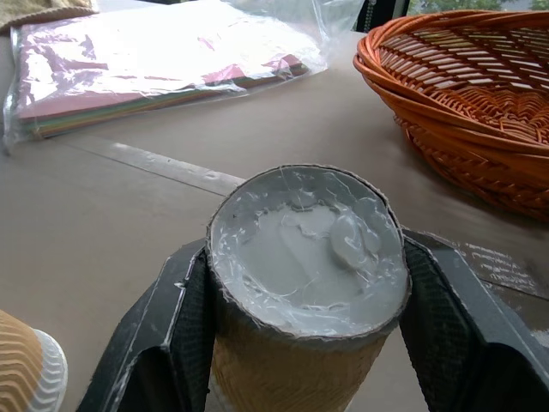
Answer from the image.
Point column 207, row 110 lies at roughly 29.3 cm from the camera.
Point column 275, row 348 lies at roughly 7.4 cm from the camera.
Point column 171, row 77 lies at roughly 31.0 cm from the camera.
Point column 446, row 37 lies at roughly 30.7 cm from the camera.
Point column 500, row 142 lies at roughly 16.7 cm from the camera.
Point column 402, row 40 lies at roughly 30.4 cm from the camera.
